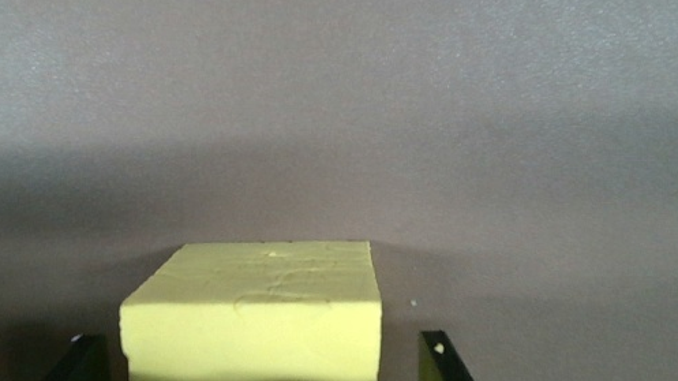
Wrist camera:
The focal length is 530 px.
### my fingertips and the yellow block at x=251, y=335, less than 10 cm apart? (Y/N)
Y

